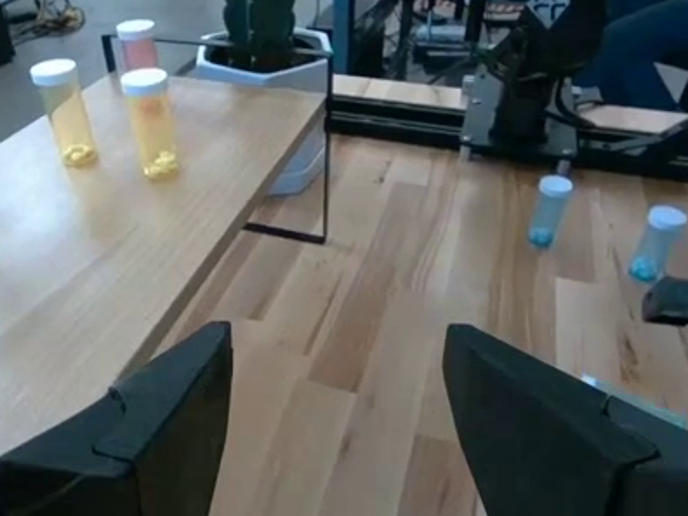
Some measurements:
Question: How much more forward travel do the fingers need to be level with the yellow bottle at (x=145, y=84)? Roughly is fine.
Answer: 9 inches

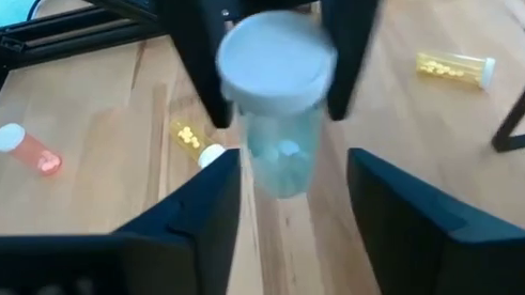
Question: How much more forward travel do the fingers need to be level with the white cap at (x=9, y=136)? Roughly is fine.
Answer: 7 inches

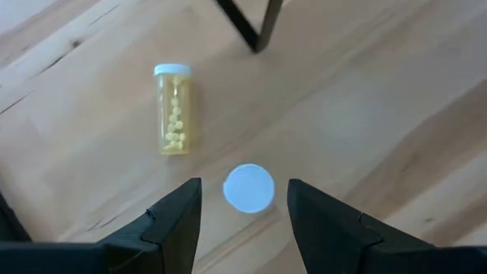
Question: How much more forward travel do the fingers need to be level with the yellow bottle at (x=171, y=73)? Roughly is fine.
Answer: 4 inches

